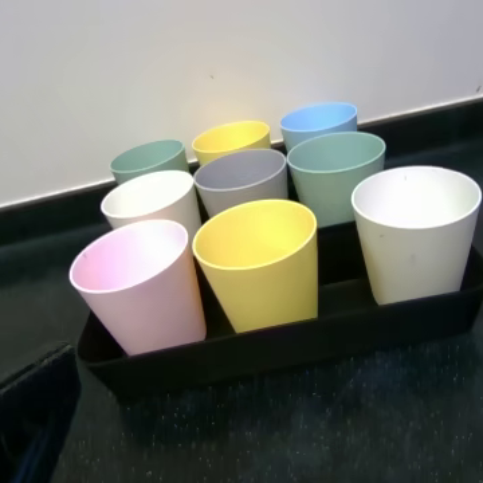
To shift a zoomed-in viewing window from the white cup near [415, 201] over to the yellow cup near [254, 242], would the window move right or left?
left
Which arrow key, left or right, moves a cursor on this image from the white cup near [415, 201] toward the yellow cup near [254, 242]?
left
